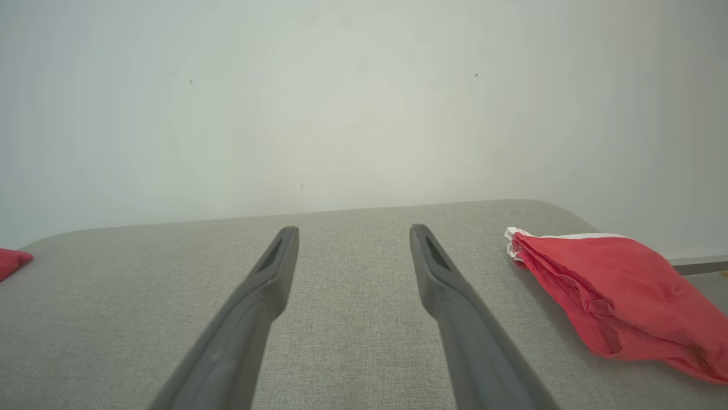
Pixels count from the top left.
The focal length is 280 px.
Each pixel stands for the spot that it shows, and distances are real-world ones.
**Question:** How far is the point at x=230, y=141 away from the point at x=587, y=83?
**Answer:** 74.6 centimeters

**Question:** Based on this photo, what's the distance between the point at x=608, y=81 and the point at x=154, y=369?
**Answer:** 82.8 centimeters

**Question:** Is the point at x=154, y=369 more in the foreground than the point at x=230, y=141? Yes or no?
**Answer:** yes

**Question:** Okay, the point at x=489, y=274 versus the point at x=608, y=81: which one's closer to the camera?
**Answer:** the point at x=489, y=274

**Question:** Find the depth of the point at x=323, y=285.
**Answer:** 30.7 centimeters

